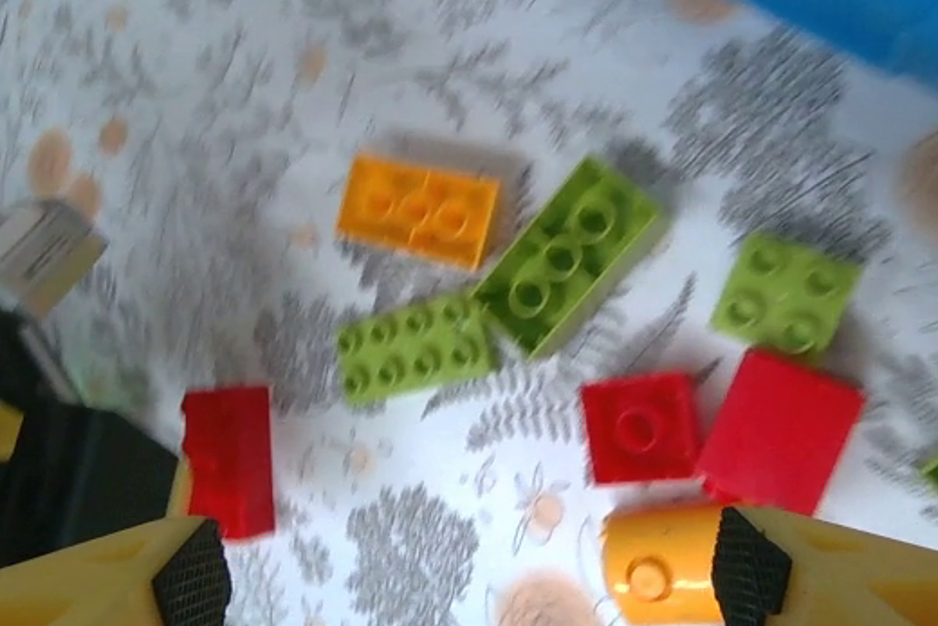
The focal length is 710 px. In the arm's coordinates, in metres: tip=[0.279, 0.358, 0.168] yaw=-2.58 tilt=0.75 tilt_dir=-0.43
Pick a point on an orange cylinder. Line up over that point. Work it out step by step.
Orange cylinder: pixel (662, 563)
Spot straight below the gripper: (665, 460)
Gap right in the image: about -0.001 m
Gap up in the image: about -0.028 m
Image right, in the arm's axes = (cos(yaw), sin(yaw)) = (cos(-2.58), sin(-2.58)) = (-0.846, -0.533)
Image up, in the arm's axes = (-sin(yaw), cos(yaw)) = (0.533, -0.846)
Move = gap right * image right + gap up * image up = -0.001 * (-0.846, -0.533) + (-0.028) * (0.533, -0.846) = (-0.014, 0.024) m
New position = tip + move = (0.279, 0.358) + (-0.014, 0.024) = (0.265, 0.382) m
Distance to move = sqrt((-0.014)^2 + 0.024^2) = 0.028 m
Lined up already (within 0.02 m)? 0.028 >= 0.02, so no
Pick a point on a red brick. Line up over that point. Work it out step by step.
Red brick: pixel (641, 426)
Spot straight below the gripper: (665, 460)
Gap right in the image: about -0.006 m
Gap up in the image: about 0.010 m
Image right, in the arm's axes = (cos(yaw), sin(yaw)) = (cos(-2.58), sin(-2.58)) = (-0.846, -0.533)
Image up, in the arm's axes = (-sin(yaw), cos(yaw)) = (0.533, -0.846)
Move = gap right * image right + gap up * image up = -0.006 * (-0.846, -0.533) + 0.010 * (0.533, -0.846) = (0.010, -0.005) m
New position = tip + move = (0.279, 0.358) + (0.010, -0.005) = (0.289, 0.353) m
Distance to move = sqrt(0.010^2 + (-0.005)^2) = 0.011 m
Lined up already (within 0.02 m)? 0.011 < 0.02, so yes
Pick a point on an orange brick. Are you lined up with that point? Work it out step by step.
Orange brick: pixel (421, 206)
Spot straight below the gripper: (665, 460)
Gap right in the image: about -0.081 m
Gap up in the image: about 0.089 m
Image right, in the arm's axes = (cos(yaw), sin(yaw)) = (cos(-2.58), sin(-2.58)) = (-0.846, -0.533)
Image up, in the arm's axes = (-sin(yaw), cos(yaw)) = (0.533, -0.846)
Move = gap right * image right + gap up * image up = -0.081 * (-0.846, -0.533) + 0.089 * (0.533, -0.846) = (0.116, -0.032) m
New position = tip + move = (0.279, 0.358) + (0.116, -0.032) = (0.395, 0.326) m
Distance to move = sqrt(0.116^2 + (-0.032)^2) = 0.120 m
Lined up (within 0.02 m)? 0.120 >= 0.02, so no
